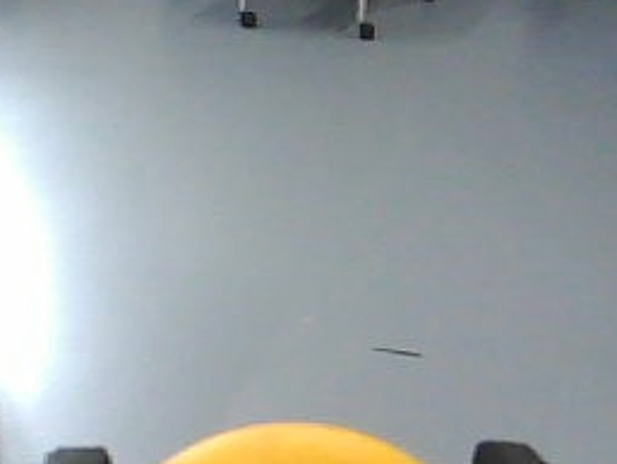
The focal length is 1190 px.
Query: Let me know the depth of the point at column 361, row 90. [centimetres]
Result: ~344.9 centimetres
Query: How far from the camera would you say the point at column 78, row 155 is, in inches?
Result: ~121.3 inches
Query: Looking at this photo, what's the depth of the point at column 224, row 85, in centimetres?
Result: ~352.5 centimetres
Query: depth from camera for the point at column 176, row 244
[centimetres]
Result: ~257.5 centimetres
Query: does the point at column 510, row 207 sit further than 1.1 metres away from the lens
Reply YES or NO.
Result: YES
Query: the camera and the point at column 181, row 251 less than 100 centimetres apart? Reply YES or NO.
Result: NO
